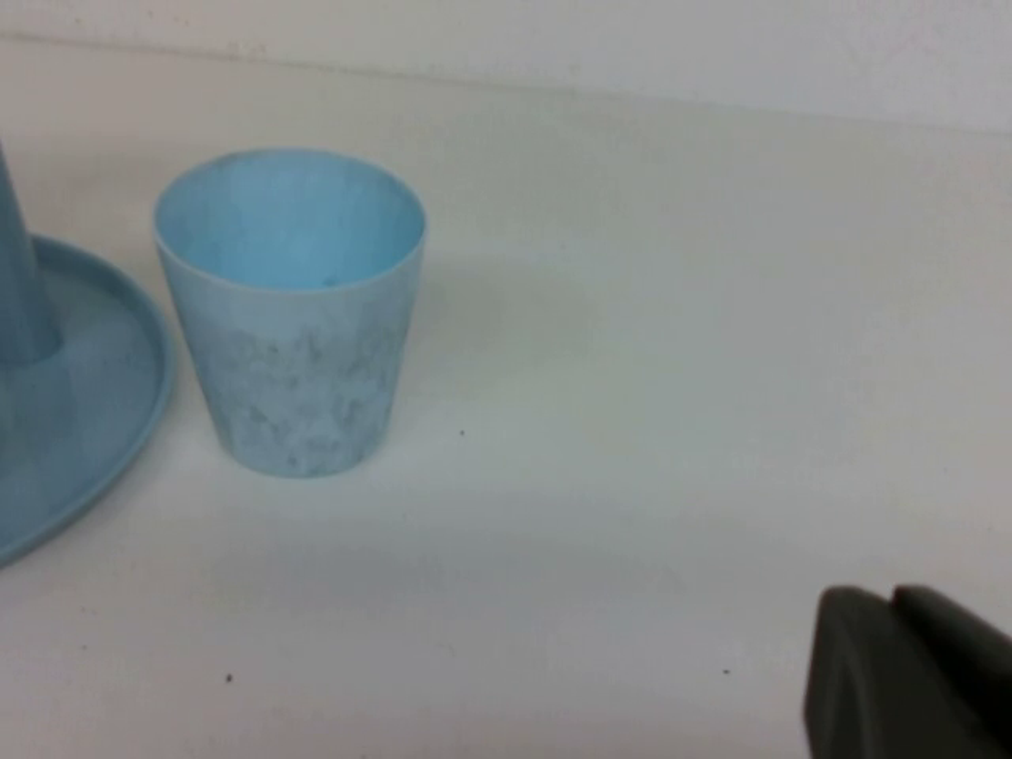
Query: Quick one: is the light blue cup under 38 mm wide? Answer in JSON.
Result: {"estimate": false}
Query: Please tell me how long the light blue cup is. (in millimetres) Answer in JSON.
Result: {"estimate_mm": 105}
